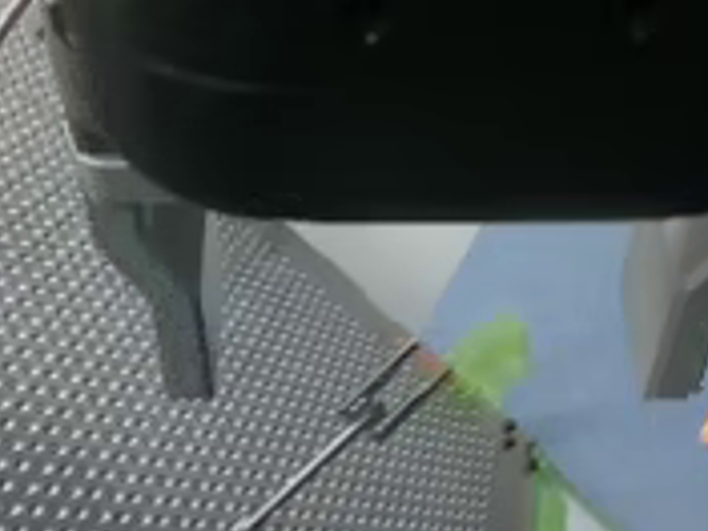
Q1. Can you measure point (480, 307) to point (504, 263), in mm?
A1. 74 mm

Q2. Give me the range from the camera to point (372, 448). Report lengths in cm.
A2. 90.3 cm

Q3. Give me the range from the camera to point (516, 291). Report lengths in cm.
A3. 136.9 cm

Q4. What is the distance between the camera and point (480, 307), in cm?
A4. 133.8 cm

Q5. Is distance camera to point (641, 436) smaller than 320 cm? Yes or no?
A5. yes

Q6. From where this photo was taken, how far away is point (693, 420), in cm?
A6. 136.0 cm

